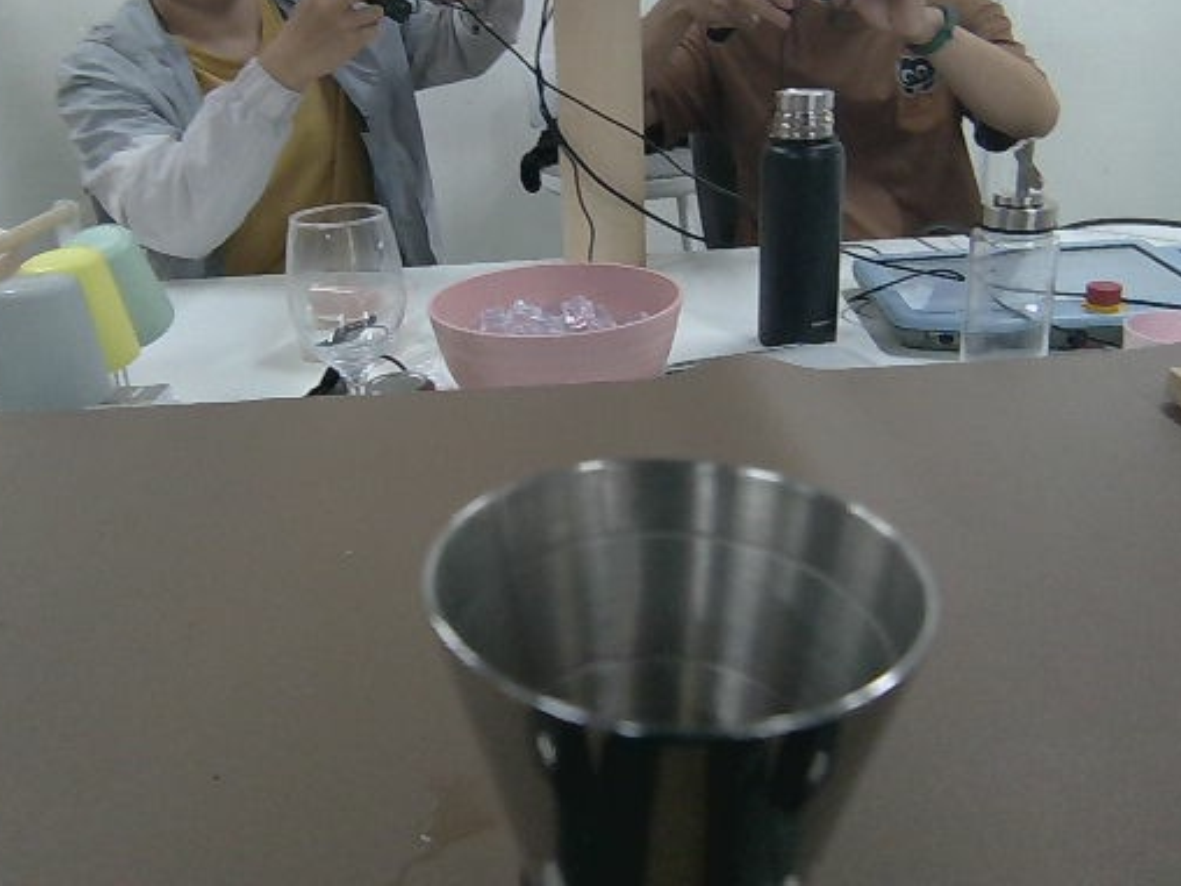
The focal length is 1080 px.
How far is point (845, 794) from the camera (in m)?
0.203
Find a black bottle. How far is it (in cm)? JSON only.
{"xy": [796, 222], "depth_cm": 92.4}
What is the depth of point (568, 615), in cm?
24.2
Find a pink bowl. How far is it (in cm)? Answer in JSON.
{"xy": [619, 352], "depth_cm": 75.0}
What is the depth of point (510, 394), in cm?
62.3
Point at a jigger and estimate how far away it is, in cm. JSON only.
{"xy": [686, 640], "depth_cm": 24.5}
